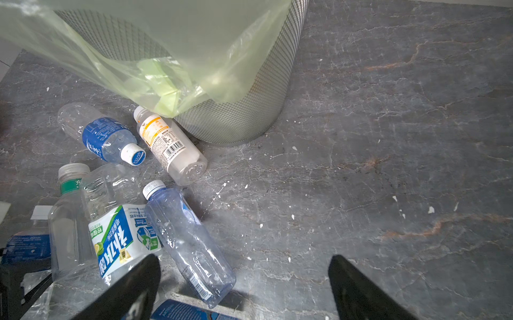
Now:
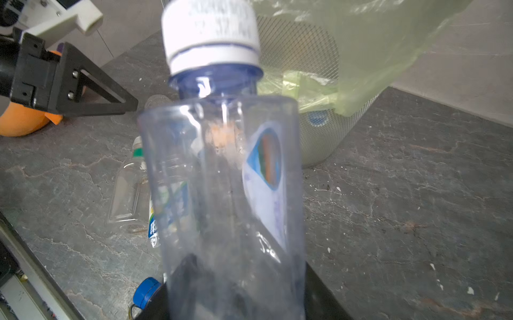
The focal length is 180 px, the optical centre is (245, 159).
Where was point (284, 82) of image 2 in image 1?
[148, 77]
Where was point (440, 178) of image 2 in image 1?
[400, 98]
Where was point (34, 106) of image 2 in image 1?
moved
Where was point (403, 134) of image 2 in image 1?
[357, 57]
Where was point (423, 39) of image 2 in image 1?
out of view
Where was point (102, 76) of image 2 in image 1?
moved
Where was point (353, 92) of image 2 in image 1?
[227, 67]
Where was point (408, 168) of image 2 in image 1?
[365, 97]
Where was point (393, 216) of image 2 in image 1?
[353, 159]
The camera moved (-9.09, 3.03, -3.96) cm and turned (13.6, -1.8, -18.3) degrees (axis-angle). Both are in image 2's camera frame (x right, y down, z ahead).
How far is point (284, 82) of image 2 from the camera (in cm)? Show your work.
In image 1: (148, 77)
Lens distortion: small, but non-square pixels can throw off triangulation
Estimated depth ~ 18.8 cm
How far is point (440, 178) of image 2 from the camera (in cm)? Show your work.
In image 1: (400, 98)
Lens distortion: small
With the camera's turn undone = (400, 98) rotated by (-13.6, 1.8, 18.3) degrees = (412, 193)
Shift in x = 412 - 440 = -28 px
Pixels from centre = 412 - 245 = 167 px
Depth = (focal length * move right - pixels from centre * move ahead) / shift = (180 * (-9.09) - 167 * (-3.96)) / (-28) = (-1636.2 - (-661.32)) / (-28) = -974.88 / (-28) = 34.8 cm
